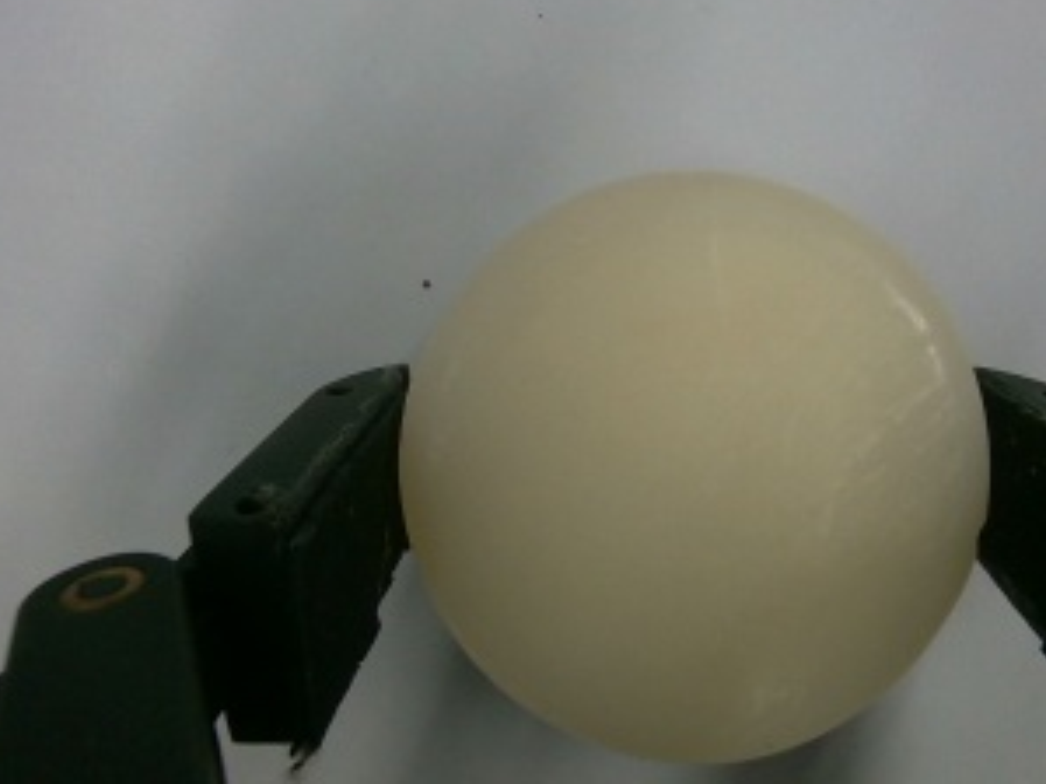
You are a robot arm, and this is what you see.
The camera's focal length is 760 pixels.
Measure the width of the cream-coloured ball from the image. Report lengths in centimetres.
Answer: 5.9 cm
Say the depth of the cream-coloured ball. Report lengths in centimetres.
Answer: 7.2 cm
